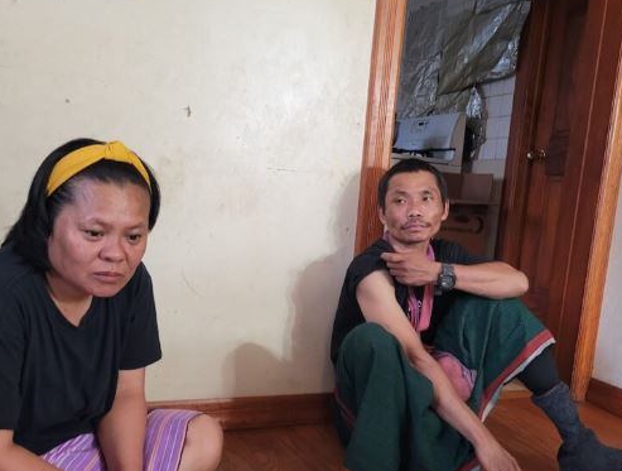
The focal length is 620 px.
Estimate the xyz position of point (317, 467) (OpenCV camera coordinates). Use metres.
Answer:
(0.02, 0.57, 1.49)

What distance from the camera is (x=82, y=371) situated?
97 centimetres

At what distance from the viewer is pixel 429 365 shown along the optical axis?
1358 mm

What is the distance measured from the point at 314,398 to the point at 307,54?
0.96m

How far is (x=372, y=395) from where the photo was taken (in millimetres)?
1304

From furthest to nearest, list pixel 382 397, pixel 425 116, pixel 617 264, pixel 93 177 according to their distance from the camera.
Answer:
pixel 425 116 → pixel 617 264 → pixel 382 397 → pixel 93 177

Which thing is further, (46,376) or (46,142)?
(46,142)

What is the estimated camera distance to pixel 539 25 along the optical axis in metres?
2.80

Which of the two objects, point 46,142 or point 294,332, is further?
point 294,332

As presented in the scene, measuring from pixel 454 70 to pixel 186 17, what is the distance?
2263mm

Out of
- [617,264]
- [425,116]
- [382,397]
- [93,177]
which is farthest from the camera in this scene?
[425,116]

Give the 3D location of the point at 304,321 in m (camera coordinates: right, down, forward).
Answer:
(-0.02, 0.25, 1.76)

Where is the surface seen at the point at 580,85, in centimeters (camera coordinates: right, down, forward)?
(97, -54, 223)

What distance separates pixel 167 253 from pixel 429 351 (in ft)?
2.35

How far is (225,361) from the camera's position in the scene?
1676 millimetres

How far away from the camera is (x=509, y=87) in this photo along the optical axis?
3.11 metres

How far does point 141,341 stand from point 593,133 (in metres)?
1.76

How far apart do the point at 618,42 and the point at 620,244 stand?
68cm

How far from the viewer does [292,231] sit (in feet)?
5.60

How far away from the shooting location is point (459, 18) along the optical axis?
346 centimetres

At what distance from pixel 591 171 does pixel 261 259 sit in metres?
1.24

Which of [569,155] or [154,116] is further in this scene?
[569,155]

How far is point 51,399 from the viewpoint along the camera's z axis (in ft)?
3.08
